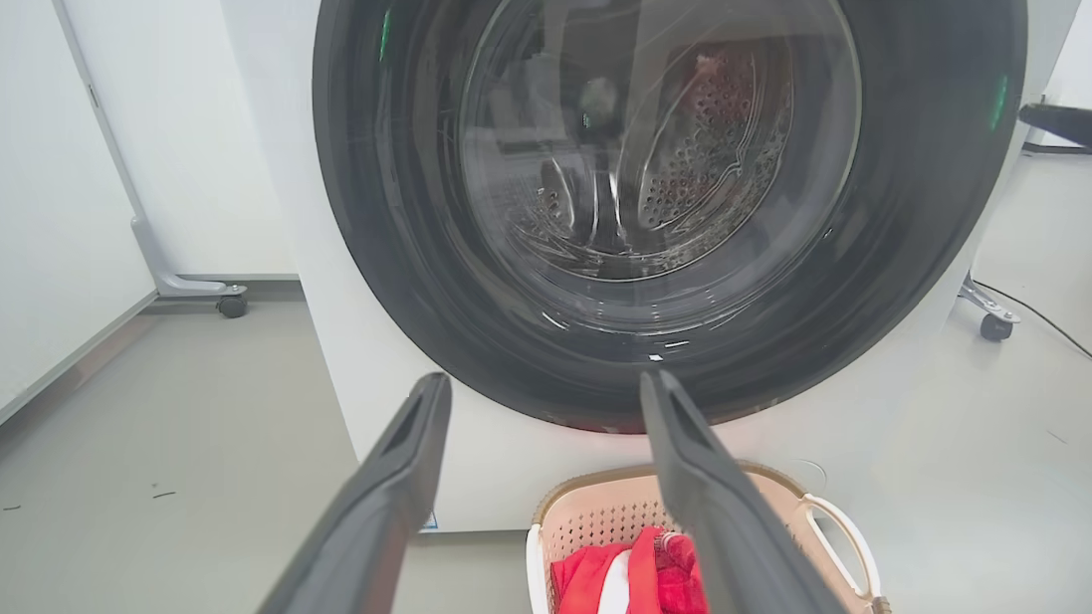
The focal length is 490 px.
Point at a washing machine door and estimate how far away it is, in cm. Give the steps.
Position in the image: (378, 200)
Edges: (327, 193), (989, 193)
Size in the image = 989 - 327 = 662 px
Real size ≈ 45.2 cm
Distance from the camera = focal length * real size / size in the image = 490 * 45.2 / 662 = 33.5 cm
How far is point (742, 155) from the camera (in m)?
0.386
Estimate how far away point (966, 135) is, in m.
0.303
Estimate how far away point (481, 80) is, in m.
0.341
